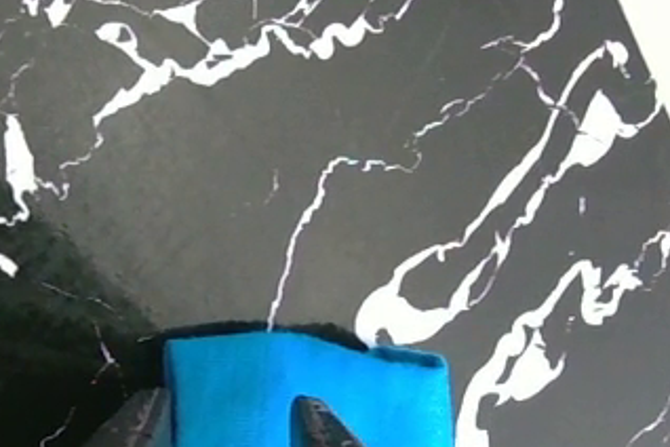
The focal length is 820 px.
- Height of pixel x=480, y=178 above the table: 0.0 centimeters
